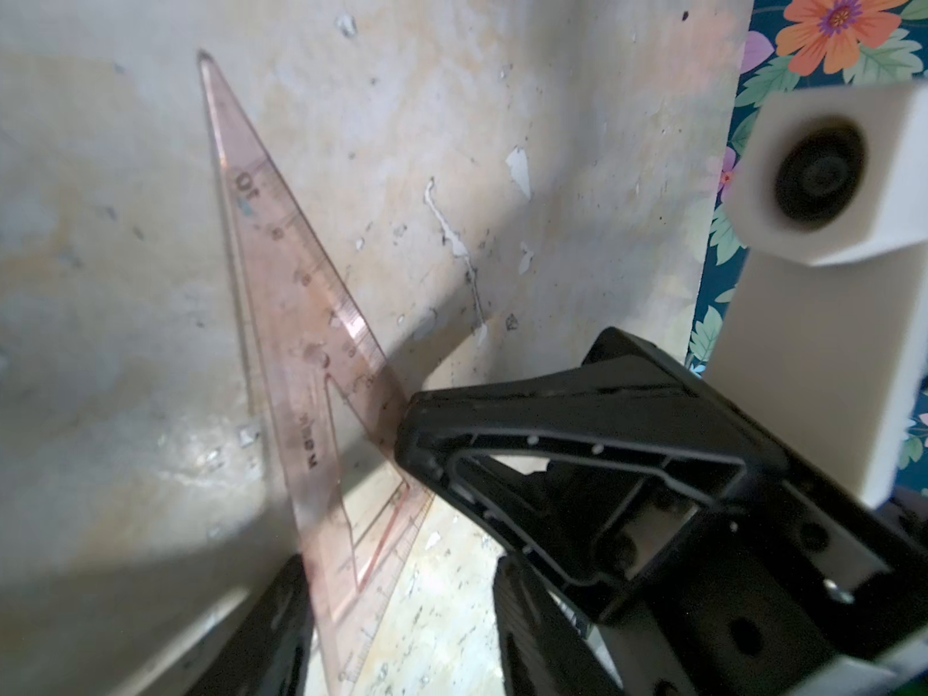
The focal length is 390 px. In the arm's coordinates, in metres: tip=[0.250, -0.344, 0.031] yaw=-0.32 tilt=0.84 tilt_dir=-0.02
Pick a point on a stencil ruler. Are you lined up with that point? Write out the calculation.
Stencil ruler: at (319, 349)
Spot straight below the gripper: (411, 570)
Error right in the image: about -0.011 m
Error up in the image: about 0.051 m
Image right, in the arm's axes = (cos(yaw), sin(yaw)) = (cos(-0.32), sin(-0.32)) = (0.949, -0.315)
Image up, in the arm's axes = (-sin(yaw), cos(yaw)) = (0.315, 0.949)
Move = error right * image right + error up * image up = -0.011 * (0.949, -0.315) + 0.051 * (0.315, 0.949) = (0.006, 0.052) m
Target = tip + move = (0.250, -0.344) + (0.006, 0.052) = (0.256, -0.292) m
Length of the move = sqrt(0.006^2 + 0.052^2) = 0.052 m
Lined up (within 0.02 m)? 0.052 >= 0.02, so no
